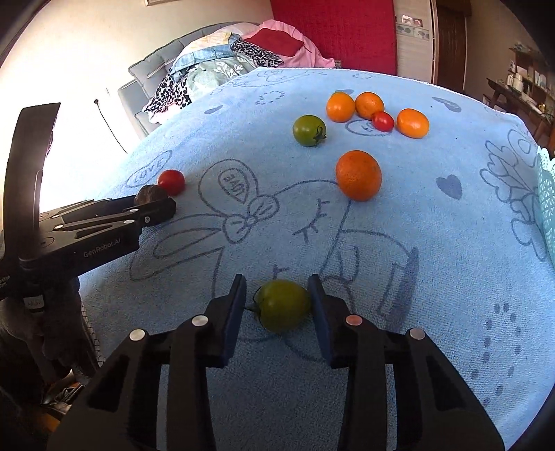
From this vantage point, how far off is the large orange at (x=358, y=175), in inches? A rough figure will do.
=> Maybe 5 in.
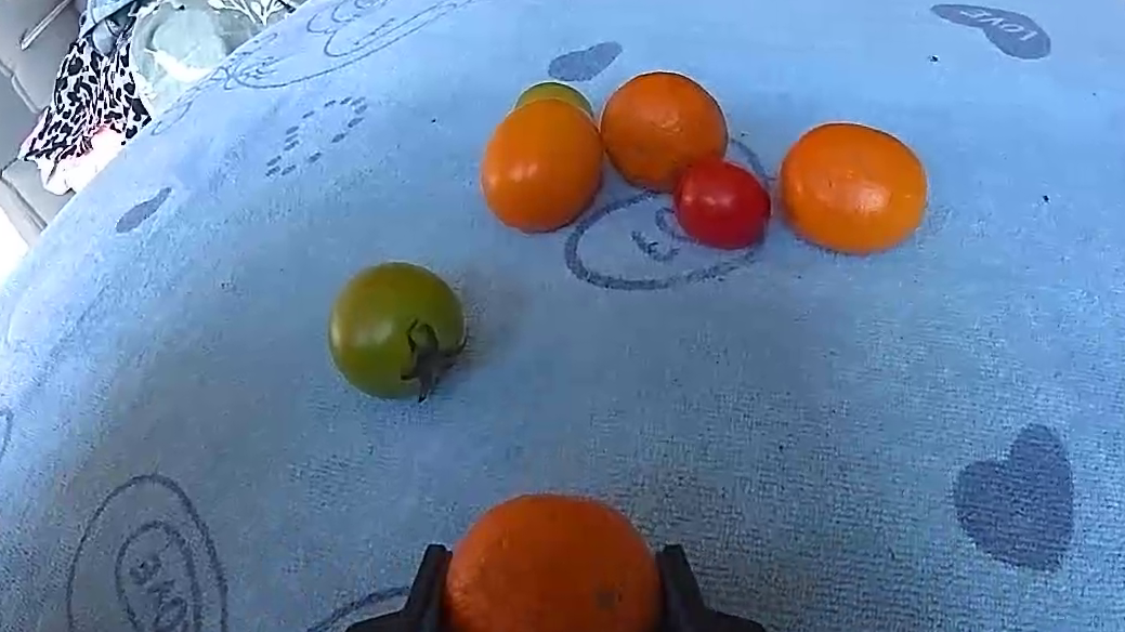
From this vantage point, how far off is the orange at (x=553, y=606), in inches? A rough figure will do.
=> Maybe 4 in.
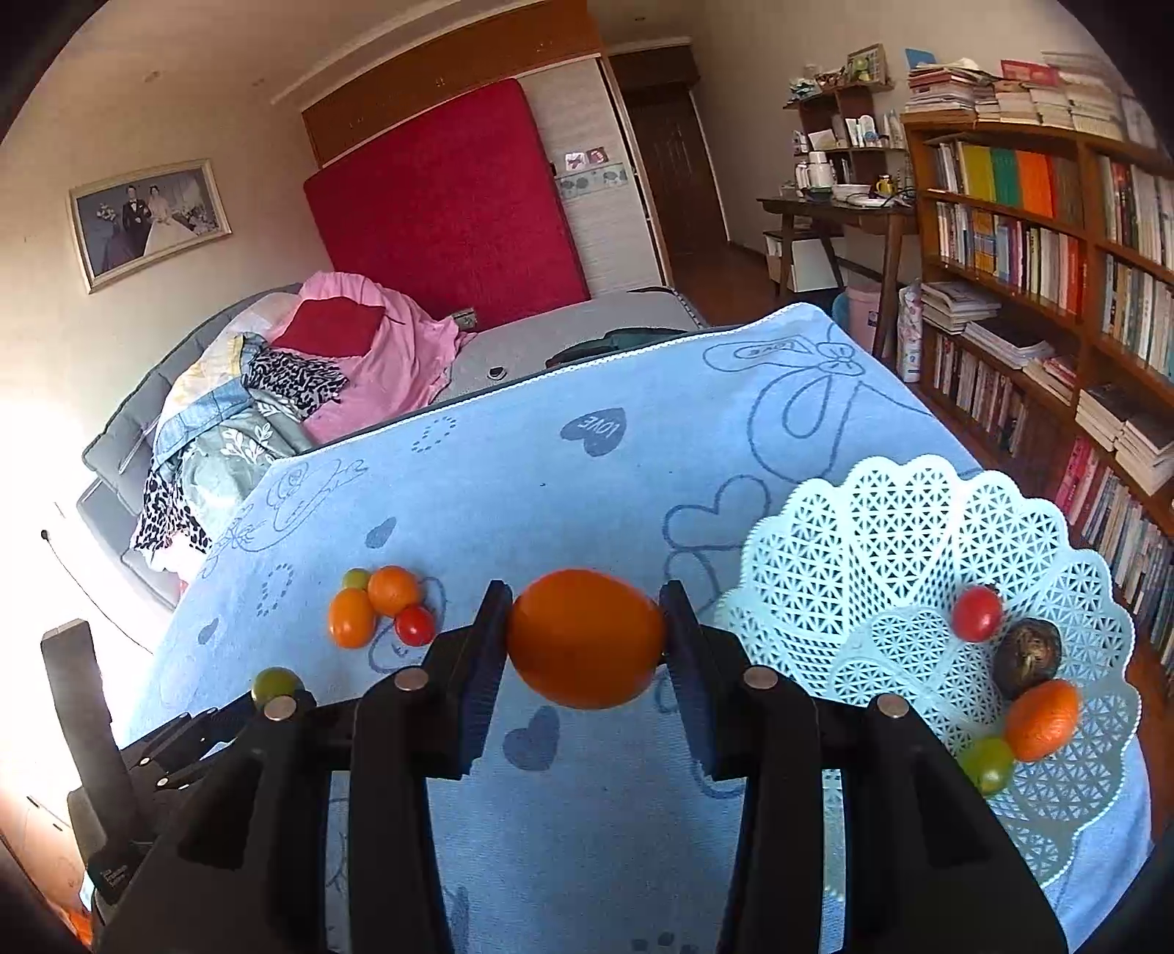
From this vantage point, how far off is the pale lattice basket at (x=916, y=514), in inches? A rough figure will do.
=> Maybe 8 in.
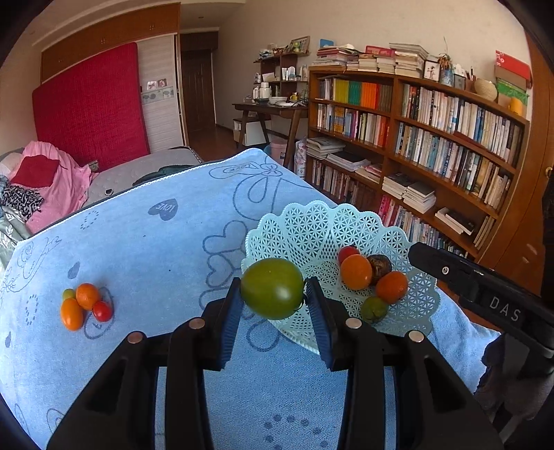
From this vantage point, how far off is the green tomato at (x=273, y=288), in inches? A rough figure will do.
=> Maybe 4 in.
